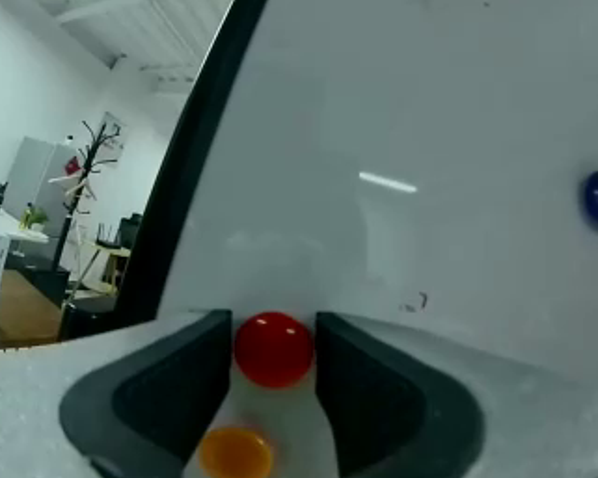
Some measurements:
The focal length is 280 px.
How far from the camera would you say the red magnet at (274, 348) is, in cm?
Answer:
11.4 centimeters
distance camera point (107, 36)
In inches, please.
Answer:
84.7 inches
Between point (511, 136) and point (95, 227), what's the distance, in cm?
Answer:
356.2 centimeters
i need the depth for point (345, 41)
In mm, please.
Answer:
121 millimeters
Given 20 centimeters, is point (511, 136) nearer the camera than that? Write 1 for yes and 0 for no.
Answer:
1
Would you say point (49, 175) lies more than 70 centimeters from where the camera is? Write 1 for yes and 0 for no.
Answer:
1
